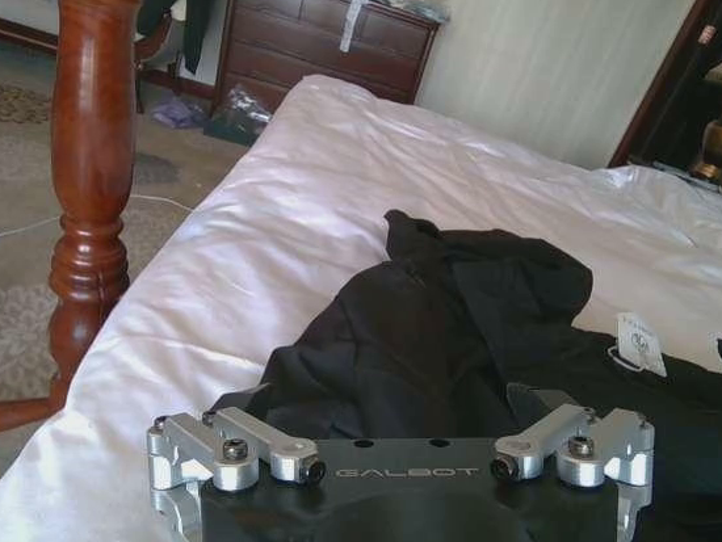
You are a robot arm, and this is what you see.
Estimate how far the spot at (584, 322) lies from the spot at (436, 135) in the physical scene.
0.85 m

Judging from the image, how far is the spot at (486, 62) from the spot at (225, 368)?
3.48 m

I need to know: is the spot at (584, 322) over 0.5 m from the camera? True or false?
true

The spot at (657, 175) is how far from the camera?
1.64 m

